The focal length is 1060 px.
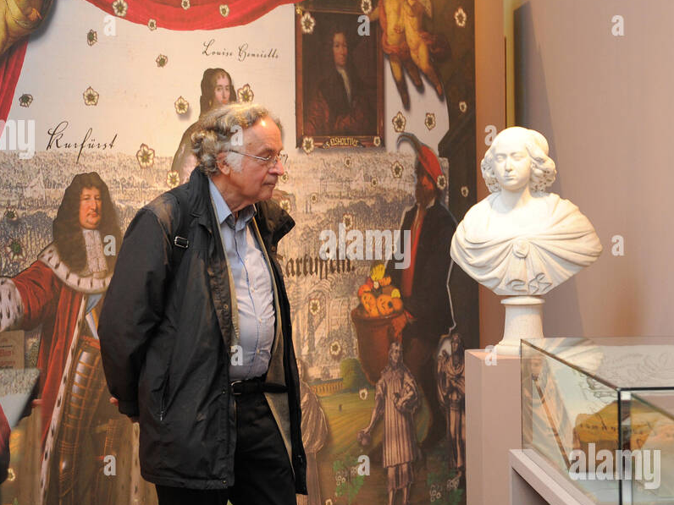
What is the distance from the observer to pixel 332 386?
544 cm

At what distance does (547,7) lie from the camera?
5995 millimetres

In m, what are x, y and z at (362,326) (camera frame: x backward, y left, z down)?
(-5.53, -0.14, 0.39)

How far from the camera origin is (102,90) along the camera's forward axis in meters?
4.72

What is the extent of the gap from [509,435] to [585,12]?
2634 mm

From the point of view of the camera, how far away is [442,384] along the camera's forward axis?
19.2 ft

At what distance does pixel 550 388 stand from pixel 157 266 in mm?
1159

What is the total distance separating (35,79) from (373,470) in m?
2.60

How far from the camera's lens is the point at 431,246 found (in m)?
5.77

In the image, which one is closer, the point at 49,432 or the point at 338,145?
the point at 49,432

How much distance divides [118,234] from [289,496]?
6.36ft

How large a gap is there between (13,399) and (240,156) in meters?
1.22

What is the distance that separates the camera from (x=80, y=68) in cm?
468

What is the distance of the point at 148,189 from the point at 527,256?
1737 mm

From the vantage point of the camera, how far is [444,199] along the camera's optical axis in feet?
19.0

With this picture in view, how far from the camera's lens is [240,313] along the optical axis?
10.1ft

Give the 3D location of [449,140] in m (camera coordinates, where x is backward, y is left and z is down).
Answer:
(-5.85, -0.62, -0.62)

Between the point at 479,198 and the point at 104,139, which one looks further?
the point at 479,198

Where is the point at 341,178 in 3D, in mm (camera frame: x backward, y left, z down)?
(-5442, -25, -377)

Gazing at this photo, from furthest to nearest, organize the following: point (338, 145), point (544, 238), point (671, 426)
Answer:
point (338, 145) → point (544, 238) → point (671, 426)

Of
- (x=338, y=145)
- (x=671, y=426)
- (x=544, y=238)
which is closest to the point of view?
(x=671, y=426)

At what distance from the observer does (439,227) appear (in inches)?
228

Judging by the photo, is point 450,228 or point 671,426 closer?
point 671,426
